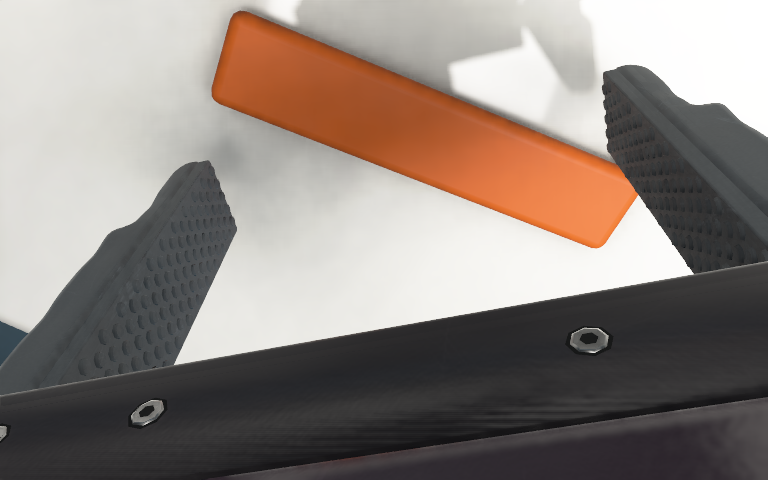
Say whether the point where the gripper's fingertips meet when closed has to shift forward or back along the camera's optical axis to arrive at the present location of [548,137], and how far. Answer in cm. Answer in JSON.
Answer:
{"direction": "forward", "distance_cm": 2.0}

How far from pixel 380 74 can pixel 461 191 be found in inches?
1.82

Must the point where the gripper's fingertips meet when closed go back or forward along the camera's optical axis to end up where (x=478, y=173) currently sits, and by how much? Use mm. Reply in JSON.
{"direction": "forward", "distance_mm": 23}

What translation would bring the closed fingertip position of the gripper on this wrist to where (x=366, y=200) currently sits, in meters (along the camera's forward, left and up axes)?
(0.038, 0.012, -0.010)

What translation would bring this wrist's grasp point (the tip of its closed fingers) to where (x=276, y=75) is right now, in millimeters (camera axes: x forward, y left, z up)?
(9, 39, 25)

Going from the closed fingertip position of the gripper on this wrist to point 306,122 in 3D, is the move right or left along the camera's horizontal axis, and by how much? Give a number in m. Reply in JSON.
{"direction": "left", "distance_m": 0.030}

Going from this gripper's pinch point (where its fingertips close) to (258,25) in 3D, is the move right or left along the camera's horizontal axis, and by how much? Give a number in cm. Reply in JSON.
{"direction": "left", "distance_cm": 4.3}

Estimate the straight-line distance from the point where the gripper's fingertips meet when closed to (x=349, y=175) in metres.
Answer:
0.039

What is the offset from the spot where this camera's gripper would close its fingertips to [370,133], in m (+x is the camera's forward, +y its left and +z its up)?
(0.018, 0.011, 0.009)

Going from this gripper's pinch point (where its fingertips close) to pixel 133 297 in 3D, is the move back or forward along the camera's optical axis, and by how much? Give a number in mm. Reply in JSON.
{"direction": "back", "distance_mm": 51}

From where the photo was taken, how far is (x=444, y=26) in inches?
7.57

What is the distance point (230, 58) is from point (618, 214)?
133 millimetres

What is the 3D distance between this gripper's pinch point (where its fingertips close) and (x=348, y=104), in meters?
0.028

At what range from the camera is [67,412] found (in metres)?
0.079

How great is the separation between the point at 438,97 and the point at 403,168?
1.00 inches

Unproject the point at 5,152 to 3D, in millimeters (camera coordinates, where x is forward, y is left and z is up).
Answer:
(218, 128, 30)

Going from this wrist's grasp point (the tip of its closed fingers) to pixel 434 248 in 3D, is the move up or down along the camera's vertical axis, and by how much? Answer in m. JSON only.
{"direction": "down", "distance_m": 0.027}

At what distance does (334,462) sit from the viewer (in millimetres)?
61

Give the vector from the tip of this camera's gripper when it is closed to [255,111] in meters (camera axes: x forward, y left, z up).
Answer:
(0.016, 0.046, 0.016)

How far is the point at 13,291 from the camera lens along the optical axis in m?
0.248
